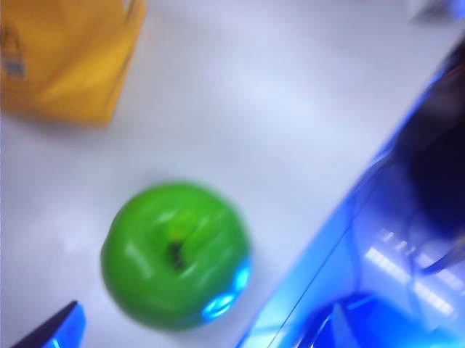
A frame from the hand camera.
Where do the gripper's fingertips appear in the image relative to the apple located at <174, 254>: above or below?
below
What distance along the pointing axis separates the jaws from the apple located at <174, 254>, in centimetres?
5.2 centimetres
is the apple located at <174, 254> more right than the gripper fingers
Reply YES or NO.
NO
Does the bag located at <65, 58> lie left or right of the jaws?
left
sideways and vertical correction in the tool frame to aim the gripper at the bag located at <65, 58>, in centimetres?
9.7 centimetres to the left, 4.4 centimetres up
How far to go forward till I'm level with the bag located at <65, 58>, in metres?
0.145 metres
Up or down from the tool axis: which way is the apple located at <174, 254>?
down
